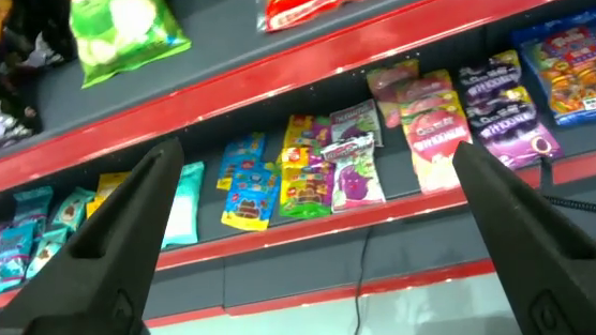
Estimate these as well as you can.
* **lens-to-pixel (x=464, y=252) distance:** 94.5 cm
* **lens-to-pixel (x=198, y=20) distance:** 45.5 cm
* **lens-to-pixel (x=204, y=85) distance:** 38.5 cm
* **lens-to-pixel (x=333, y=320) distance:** 104.5 cm
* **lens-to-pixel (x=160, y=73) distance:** 42.1 cm
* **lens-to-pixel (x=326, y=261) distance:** 105.0 cm
